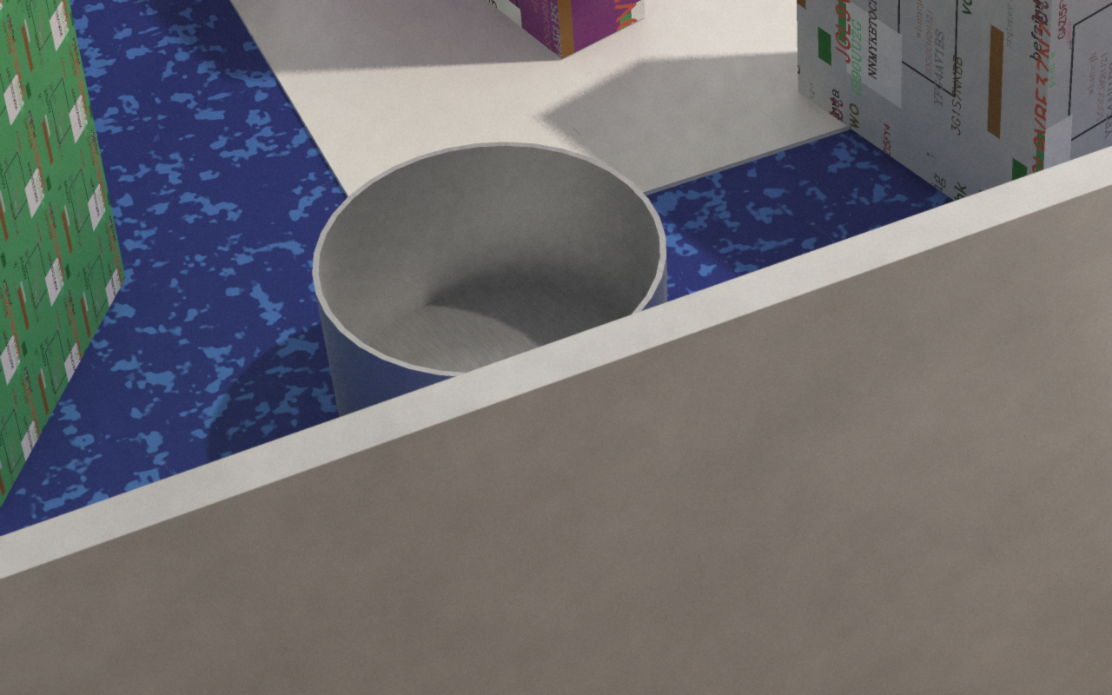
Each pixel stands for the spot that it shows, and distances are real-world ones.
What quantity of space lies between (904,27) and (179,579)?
633mm

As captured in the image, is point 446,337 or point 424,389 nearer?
point 424,389

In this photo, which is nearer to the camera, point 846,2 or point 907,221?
point 907,221

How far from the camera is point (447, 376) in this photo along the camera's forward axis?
4.983 feet

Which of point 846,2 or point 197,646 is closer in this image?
point 197,646

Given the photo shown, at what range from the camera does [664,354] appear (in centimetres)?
123.0

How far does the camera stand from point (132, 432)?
1.642 m

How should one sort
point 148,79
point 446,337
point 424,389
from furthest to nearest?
point 148,79 > point 446,337 > point 424,389

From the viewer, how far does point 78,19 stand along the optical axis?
189.5 cm

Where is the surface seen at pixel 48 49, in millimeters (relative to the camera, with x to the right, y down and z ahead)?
(-244, -143, 1587)

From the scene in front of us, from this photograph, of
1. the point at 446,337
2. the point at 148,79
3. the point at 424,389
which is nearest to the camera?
the point at 424,389

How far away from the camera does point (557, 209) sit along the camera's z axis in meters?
1.657

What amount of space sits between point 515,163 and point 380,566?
445 millimetres

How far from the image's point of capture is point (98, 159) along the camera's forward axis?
1.668 meters

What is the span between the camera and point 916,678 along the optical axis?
142.2 centimetres

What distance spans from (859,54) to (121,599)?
674 mm

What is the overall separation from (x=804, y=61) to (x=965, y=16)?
0.157 meters

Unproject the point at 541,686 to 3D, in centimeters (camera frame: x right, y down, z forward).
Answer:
(-0.6, 13.6, 132.0)

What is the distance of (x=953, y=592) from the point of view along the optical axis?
1395 millimetres

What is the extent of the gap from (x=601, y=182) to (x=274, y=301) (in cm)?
19.4

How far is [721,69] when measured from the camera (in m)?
1.820

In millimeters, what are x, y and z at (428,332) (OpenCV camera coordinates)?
(-65, -8, 1676)

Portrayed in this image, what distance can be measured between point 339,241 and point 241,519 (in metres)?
0.438
